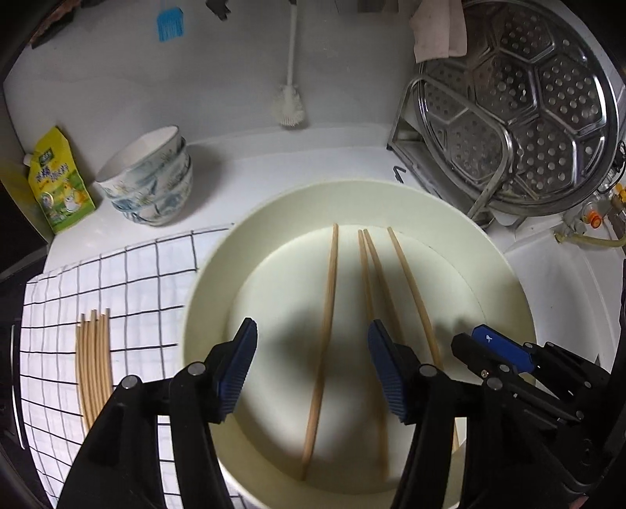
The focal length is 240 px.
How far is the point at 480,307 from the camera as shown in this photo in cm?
21.3

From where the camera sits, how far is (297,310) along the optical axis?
20.2cm

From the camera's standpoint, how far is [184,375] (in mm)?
69

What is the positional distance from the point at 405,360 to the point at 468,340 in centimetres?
8.2

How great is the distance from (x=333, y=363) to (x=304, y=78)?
35.2 cm

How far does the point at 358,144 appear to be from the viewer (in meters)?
0.382

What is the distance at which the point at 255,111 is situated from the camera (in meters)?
0.293

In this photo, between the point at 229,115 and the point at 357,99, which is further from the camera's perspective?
the point at 357,99

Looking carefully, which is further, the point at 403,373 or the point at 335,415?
the point at 335,415

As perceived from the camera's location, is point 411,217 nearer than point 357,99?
Yes

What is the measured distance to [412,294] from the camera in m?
0.216

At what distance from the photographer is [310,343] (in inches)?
7.40

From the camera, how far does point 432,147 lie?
294mm

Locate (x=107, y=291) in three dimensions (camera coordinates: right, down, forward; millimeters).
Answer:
(-244, 34, 207)

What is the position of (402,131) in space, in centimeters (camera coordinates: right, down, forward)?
(16.4, -23.8, 36.9)

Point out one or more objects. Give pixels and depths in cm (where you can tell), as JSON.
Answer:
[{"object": "yellow pouch", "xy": [59, 184]}, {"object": "white brush", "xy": [290, 106], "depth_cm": 28.5}, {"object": "wide cream basin", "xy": [211, 274], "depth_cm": 16.0}, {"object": "perforated steamer tray", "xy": [517, 102]}, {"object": "checked cloth", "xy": [137, 282], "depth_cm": 21.8}]

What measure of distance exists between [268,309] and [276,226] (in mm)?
72

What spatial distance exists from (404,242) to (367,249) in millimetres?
47
